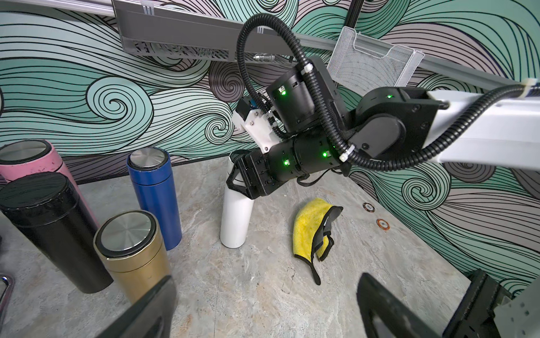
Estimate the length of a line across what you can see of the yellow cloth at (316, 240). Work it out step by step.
True size ≈ 10.4 cm
Edges: (293, 234), (332, 245)
Size in the image = √((332 - 293)² + (245 - 234)²) = 41 px
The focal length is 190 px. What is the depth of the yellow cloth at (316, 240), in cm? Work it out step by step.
Distance = focal length · true size / size in the image = 190 · 10.4 / 41 = 48.2 cm
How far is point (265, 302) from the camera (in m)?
0.395
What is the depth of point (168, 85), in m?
0.541
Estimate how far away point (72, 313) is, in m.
0.329
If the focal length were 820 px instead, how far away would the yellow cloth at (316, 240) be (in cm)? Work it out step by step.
Distance = focal length · true size / size in the image = 820 · 10.4 / 41 = 208.0 cm
